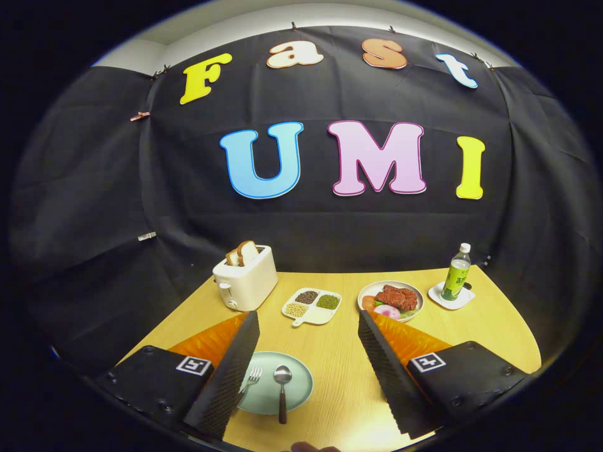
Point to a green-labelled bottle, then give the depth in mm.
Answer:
(457, 273), 443 mm

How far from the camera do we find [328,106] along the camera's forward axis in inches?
24.38

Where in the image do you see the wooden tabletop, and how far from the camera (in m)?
[342,383], 0.297 m

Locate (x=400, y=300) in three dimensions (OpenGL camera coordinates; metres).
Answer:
(0.286, -0.246, -0.511)

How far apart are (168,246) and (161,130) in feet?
2.281

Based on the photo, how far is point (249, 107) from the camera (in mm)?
655

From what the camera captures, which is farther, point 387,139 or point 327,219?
point 327,219

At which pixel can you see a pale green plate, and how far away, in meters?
(298,383), 0.305 meters

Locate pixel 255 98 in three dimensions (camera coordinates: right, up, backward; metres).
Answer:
(-0.184, 0.571, -0.638)

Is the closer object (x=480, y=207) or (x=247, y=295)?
(x=247, y=295)

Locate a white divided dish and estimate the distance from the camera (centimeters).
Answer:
(311, 306), 58.3 centimeters

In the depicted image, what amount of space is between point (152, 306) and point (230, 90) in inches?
48.13

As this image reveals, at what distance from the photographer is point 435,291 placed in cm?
54.5

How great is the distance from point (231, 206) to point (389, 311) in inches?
28.83

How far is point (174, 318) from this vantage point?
1.754 ft

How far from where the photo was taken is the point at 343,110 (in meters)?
0.618

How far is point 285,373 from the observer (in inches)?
13.17

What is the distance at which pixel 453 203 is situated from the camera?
0.672 meters

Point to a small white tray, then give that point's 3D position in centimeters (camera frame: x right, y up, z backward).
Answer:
[450,300], at (46.1, -26.0, -47.4)

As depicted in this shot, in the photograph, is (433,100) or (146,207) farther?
(146,207)

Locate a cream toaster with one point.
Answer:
(245,282)

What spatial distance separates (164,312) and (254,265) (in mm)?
754

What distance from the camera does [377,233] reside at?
0.769 m
